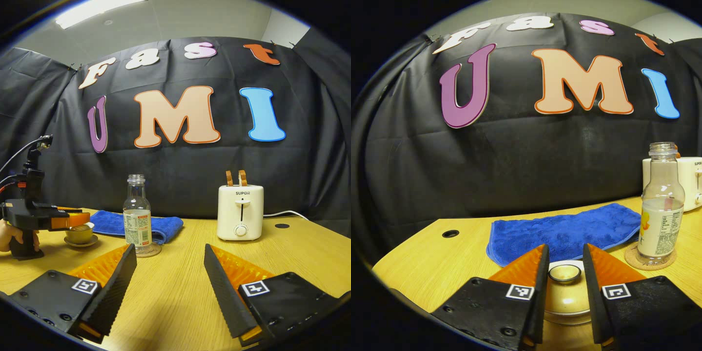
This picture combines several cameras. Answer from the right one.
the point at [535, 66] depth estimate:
0.41 meters.
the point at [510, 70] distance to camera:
0.41 meters.
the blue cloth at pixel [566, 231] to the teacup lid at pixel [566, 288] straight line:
0.13 meters.
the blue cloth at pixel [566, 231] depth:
0.26 meters.
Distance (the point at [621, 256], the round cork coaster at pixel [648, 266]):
0.05 meters.
